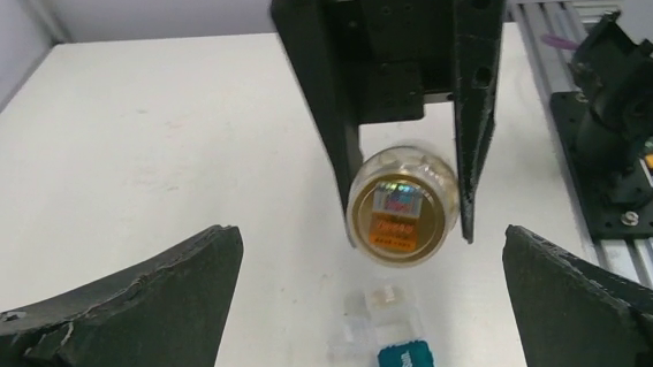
To fit around the orange label, the fingers should spread 0.7 inches.
As for the orange label and the teal-blue cube, the farther away is the teal-blue cube.
